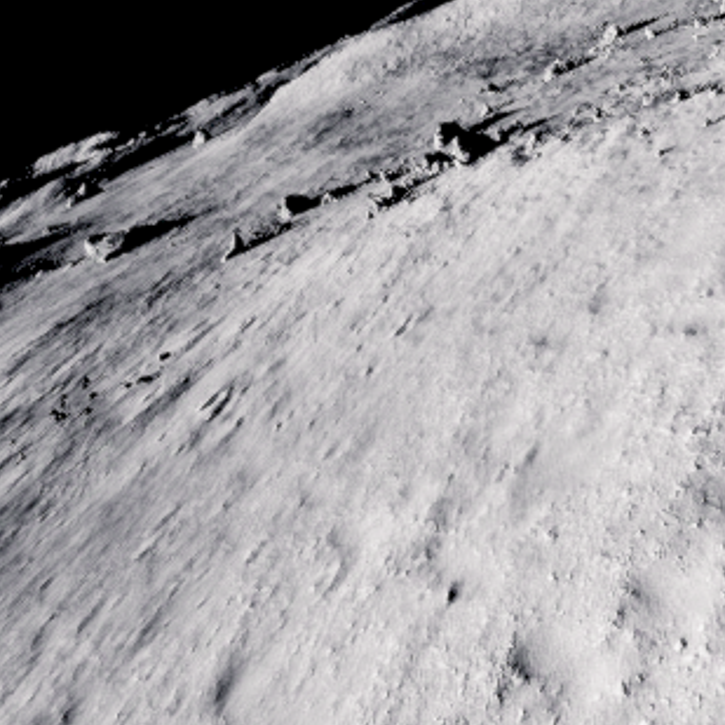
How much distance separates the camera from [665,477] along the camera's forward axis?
6925 millimetres

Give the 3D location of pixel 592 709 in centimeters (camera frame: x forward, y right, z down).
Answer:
(542, 172, 259)

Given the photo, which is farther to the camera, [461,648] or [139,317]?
[139,317]

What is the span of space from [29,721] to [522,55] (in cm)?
6908

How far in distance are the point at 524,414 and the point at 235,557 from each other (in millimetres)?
4780

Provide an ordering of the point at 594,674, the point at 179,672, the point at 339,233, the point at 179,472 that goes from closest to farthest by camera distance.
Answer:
1. the point at 594,674
2. the point at 179,672
3. the point at 179,472
4. the point at 339,233

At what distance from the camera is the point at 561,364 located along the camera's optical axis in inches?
394

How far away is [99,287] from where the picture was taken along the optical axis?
58454mm

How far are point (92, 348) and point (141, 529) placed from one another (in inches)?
1018

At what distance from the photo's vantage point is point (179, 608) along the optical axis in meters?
10.8

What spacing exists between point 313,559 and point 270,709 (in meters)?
2.30

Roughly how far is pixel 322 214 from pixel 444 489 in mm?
34679

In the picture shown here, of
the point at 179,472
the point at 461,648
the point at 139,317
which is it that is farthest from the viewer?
the point at 139,317

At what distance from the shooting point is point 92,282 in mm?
63175

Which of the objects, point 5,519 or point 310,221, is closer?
point 5,519

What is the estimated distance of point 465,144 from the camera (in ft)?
99.5

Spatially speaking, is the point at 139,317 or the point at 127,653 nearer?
the point at 127,653

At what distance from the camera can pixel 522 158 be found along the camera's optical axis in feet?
78.7

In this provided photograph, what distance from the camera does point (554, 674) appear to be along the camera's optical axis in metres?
5.91

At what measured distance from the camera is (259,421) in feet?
51.6

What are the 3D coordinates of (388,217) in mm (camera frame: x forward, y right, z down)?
(28811, 1065, -5542)

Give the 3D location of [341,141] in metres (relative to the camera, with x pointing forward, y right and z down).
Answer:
(72.53, -1.80, -21.02)

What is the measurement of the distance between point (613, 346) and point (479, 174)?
17.5m
